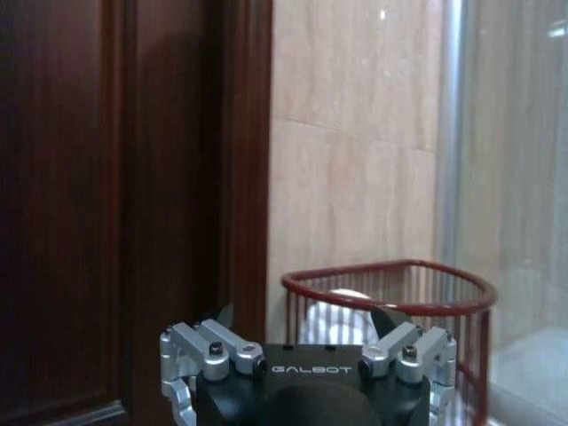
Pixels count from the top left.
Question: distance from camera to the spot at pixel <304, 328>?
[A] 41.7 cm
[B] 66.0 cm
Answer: A

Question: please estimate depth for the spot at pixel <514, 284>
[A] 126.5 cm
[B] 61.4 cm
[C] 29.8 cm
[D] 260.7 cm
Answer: B

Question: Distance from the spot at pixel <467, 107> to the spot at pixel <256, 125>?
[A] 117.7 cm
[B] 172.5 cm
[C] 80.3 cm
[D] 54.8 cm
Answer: D

